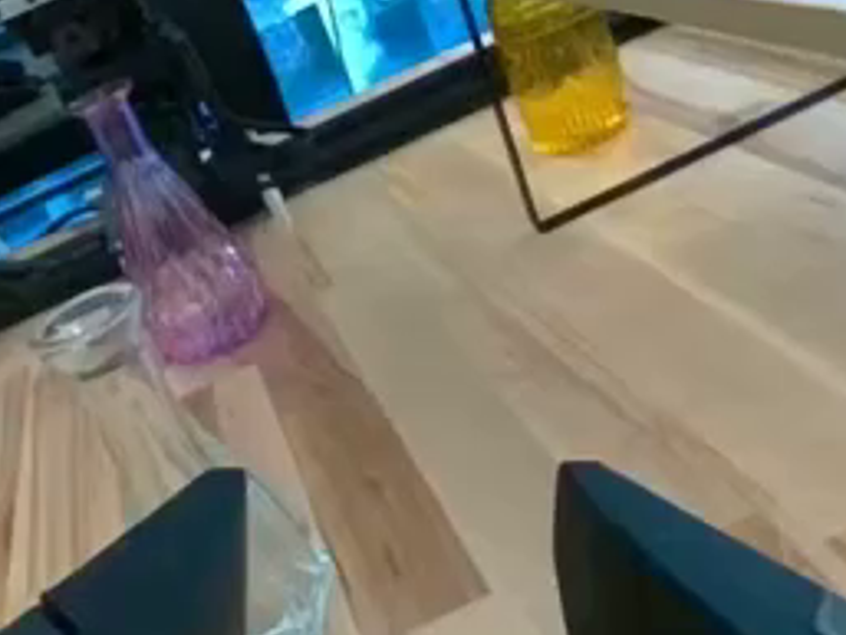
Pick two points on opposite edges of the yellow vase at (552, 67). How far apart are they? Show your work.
Physical span ≈ 6.1 cm
Edge pixels: (507, 78), (616, 53)
Span in pixels = √((616 − 507)² + (78 − 53)²) = 112 px
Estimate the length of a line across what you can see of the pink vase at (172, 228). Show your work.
Physical span ≈ 15.3 cm
Edge pixels: (115, 85), (223, 354)
Span in pixels = √((223 − 115)² + (354 − 85)²) = 290 px
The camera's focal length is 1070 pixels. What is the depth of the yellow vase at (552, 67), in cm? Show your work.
Distance from the camera = focal length × physical span ÷ span in pixels = 1070 × 6.1 ÷ 112 = 58.3 cm
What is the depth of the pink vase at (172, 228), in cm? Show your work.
Distance from the camera = focal length × physical span ÷ span in pixels = 1070 × 15.3 ÷ 290 = 56.5 cm
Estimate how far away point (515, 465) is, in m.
0.386
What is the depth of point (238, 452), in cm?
47.0
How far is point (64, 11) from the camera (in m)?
0.535
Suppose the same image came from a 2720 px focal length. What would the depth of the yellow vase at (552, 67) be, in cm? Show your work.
Distance from the camera = focal length × physical span ÷ span in pixels = 2720 × 6.1 ÷ 112 = 148.1 cm
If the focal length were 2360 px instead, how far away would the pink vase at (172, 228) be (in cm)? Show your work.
Distance from the camera = focal length × physical span ÷ span in pixels = 2360 × 15.3 ÷ 290 = 124.5 cm
